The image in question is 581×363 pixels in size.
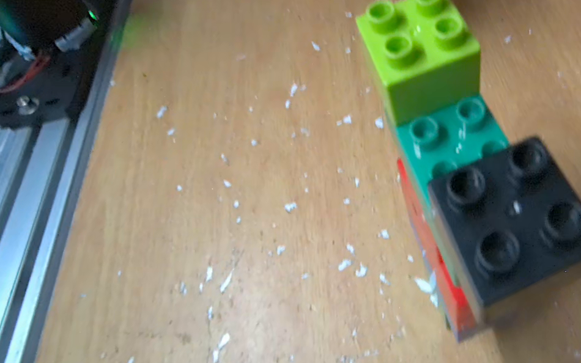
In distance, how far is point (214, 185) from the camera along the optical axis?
327 millimetres

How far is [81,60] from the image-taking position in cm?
43.8

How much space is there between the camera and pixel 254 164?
32.4 cm

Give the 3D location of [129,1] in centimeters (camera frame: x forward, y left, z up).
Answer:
(49.8, 16.0, 18.0)

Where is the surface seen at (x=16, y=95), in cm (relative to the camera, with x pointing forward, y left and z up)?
(43.4, 22.1, 7.1)

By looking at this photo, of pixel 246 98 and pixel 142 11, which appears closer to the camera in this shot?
pixel 246 98

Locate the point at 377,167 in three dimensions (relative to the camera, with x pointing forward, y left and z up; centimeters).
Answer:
(28.4, -6.1, 0.9)

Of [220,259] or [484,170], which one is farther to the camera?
[220,259]

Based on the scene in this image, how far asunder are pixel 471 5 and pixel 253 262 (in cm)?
27.2

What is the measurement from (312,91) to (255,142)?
2.32 inches

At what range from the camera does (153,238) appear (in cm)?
32.1

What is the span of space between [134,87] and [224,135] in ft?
0.380

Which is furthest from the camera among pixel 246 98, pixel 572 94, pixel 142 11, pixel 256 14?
pixel 142 11

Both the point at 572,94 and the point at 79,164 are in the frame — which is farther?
the point at 79,164

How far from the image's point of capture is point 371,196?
0.273m

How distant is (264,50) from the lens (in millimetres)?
390

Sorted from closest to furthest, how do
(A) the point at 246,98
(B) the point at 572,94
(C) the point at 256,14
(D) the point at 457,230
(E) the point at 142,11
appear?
(D) the point at 457,230 → (B) the point at 572,94 → (A) the point at 246,98 → (C) the point at 256,14 → (E) the point at 142,11

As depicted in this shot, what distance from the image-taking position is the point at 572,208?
0.289 feet

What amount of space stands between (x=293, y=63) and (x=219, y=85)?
0.065m

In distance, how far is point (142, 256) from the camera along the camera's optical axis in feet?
1.034

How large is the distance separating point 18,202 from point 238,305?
7.99 inches

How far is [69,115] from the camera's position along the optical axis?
0.412 m

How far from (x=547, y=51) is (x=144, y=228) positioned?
1.064ft
